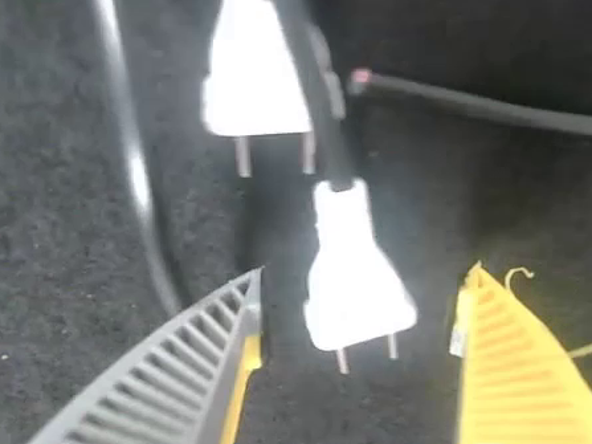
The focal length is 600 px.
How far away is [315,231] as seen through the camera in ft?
0.414

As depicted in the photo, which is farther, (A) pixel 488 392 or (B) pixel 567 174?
(B) pixel 567 174

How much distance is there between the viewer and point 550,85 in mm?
112

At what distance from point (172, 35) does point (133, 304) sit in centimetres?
6.0

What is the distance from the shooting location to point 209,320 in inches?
4.23

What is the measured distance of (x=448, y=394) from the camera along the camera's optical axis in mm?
160

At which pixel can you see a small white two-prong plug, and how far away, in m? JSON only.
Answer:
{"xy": [360, 290], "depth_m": 0.123}

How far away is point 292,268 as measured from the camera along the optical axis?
13.2cm

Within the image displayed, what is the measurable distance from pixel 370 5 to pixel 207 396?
69 mm

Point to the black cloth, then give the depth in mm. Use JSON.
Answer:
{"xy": [24, 157], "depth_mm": 112}

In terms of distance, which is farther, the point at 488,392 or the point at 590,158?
the point at 590,158

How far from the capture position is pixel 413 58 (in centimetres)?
10.7

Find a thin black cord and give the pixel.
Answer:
(315,90)

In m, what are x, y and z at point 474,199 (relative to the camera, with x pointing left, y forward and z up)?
(-0.038, 0.125, 0.005)

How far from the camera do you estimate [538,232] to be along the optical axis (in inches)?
5.18

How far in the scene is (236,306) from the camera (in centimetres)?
11.6

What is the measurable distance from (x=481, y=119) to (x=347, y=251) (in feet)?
0.120

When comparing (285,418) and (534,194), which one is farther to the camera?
(285,418)

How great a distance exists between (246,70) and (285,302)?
0.059 m

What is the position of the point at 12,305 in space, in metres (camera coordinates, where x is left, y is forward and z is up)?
(0.060, 0.132, -0.018)
